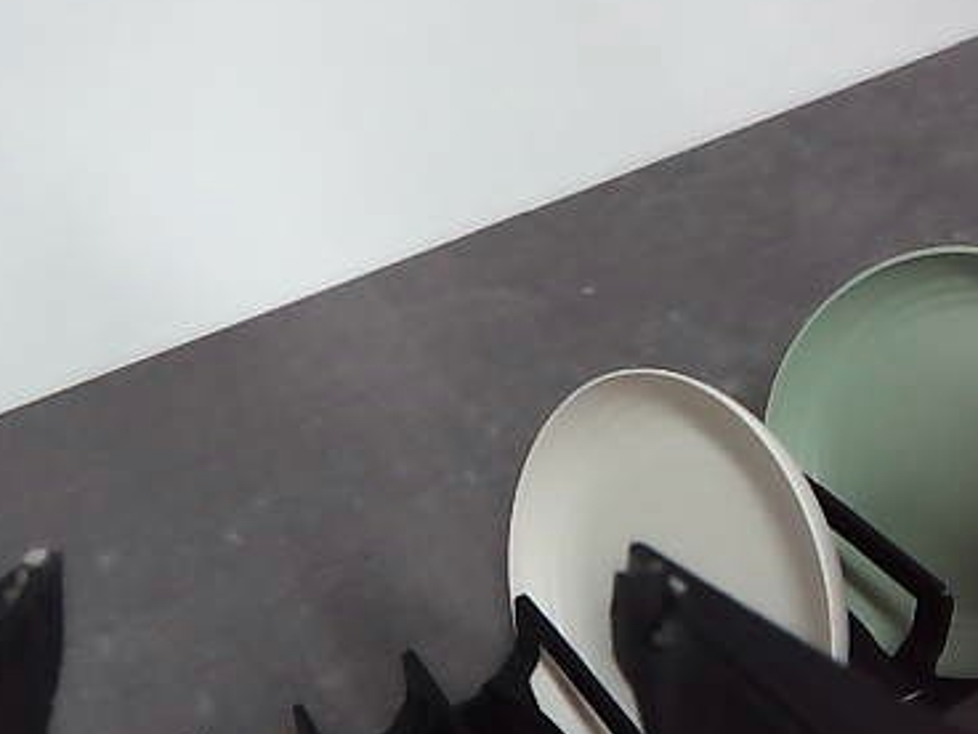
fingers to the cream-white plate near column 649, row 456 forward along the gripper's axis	39 centimetres
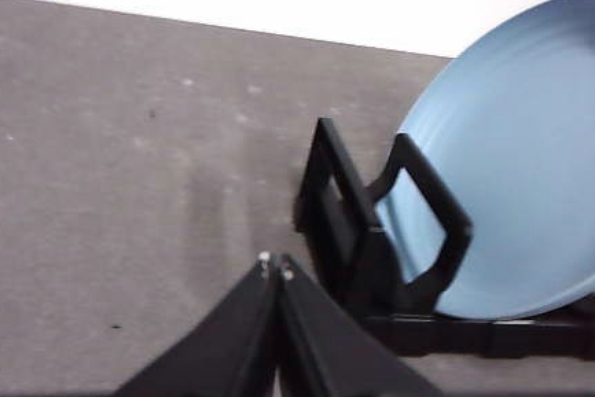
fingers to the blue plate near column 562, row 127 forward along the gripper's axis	22 centimetres
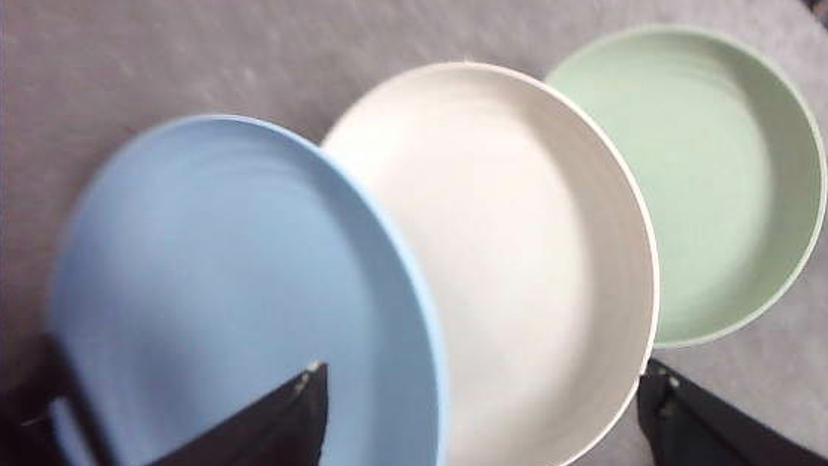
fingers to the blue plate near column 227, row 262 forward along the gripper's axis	14 centimetres
